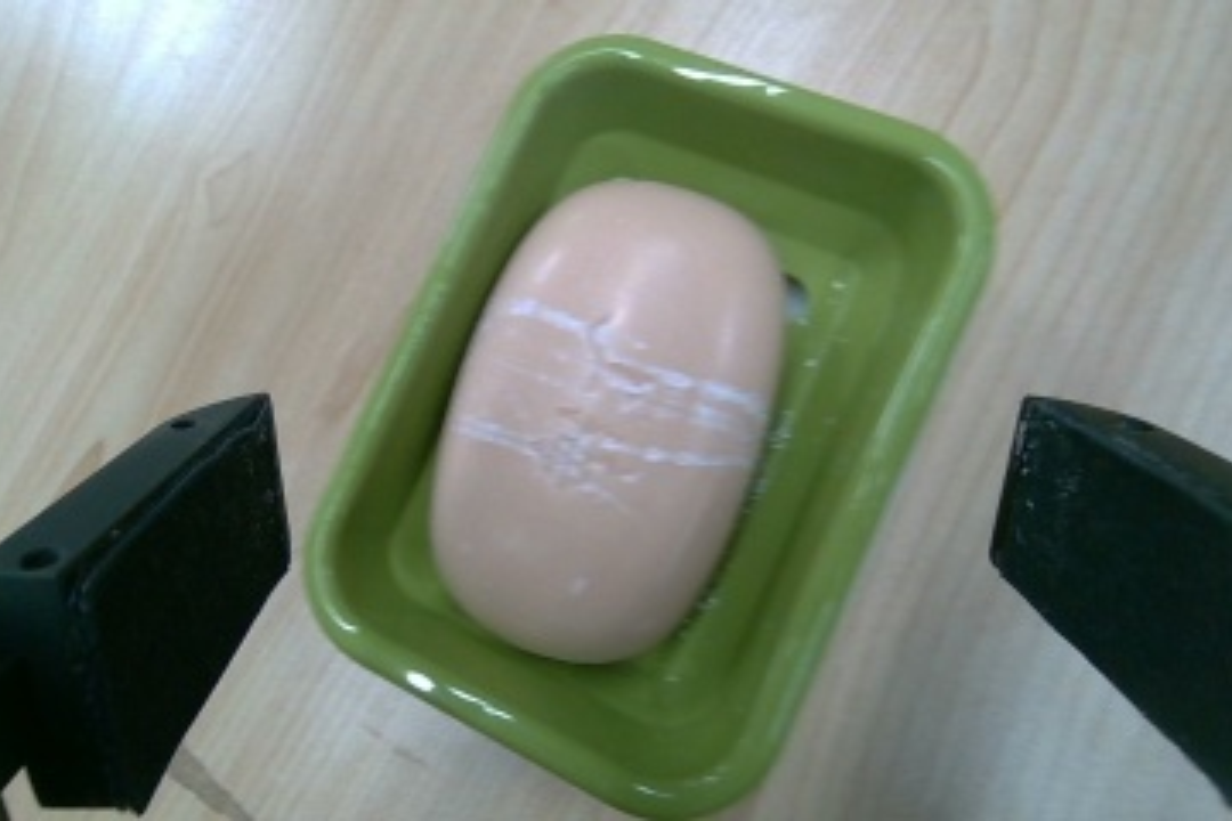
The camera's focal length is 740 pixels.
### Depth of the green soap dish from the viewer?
14.2 centimeters

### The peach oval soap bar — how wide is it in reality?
5.6 centimeters

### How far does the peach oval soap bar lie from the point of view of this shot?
13.3 centimeters

